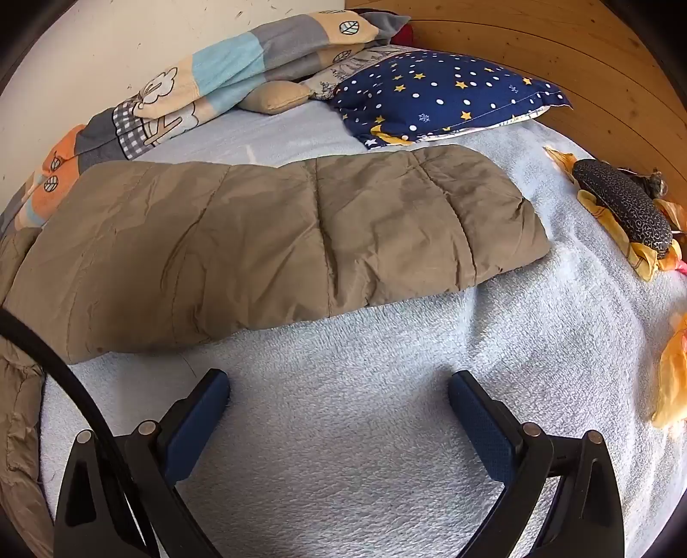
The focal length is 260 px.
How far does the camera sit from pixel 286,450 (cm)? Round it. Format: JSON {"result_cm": 11}
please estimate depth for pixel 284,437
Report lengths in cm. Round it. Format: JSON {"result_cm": 11}
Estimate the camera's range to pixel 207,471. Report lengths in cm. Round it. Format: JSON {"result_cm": 10}
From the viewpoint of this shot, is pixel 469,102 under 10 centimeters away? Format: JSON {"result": false}
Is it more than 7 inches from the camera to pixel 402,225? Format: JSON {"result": false}
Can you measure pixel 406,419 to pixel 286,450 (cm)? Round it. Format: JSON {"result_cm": 6}
